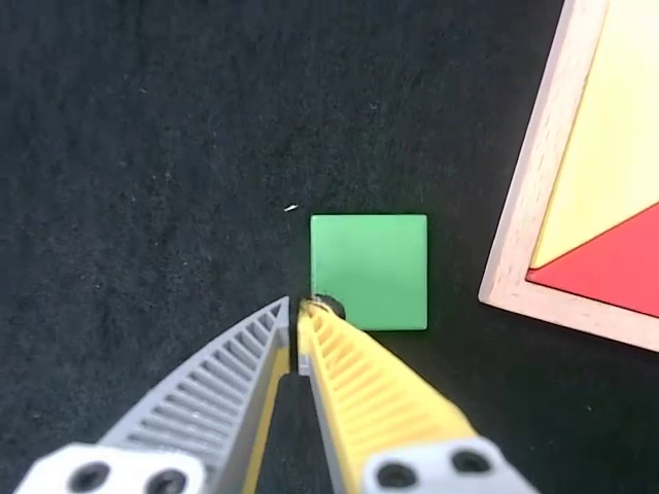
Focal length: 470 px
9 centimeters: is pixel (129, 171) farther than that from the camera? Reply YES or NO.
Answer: YES
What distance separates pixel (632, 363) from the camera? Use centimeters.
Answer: 15.1
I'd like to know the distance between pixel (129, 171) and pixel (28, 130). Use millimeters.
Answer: 35
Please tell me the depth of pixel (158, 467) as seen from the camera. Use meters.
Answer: 0.070
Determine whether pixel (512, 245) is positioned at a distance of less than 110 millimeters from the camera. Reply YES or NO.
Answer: NO
